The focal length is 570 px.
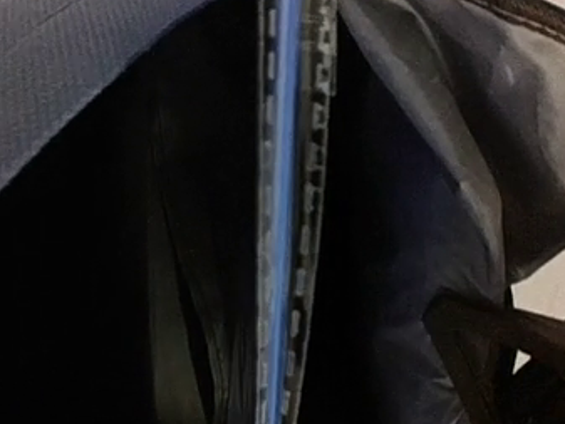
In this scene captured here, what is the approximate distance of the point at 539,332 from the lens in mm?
214

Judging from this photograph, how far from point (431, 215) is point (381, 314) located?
56 mm

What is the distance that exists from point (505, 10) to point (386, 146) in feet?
0.244

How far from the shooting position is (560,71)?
0.199 meters

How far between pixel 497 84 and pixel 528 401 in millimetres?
131

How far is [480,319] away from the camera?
0.222 m

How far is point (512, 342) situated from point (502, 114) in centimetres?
9.2

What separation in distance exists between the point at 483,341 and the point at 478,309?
14 millimetres

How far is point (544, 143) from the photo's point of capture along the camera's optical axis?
213mm

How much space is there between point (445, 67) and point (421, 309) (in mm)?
104

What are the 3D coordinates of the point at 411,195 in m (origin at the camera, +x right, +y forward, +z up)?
(0.054, 0.233, 0.007)

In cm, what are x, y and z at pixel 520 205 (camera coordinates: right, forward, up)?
(10.2, 23.0, 0.3)

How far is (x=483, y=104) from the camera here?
21.5 centimetres

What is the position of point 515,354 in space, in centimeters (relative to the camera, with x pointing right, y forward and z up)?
(9.9, 22.5, -6.1)

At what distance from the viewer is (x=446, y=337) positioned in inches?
8.99

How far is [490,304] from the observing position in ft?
0.735

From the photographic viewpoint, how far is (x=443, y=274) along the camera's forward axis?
9.17 inches

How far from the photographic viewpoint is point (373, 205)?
0.249 metres
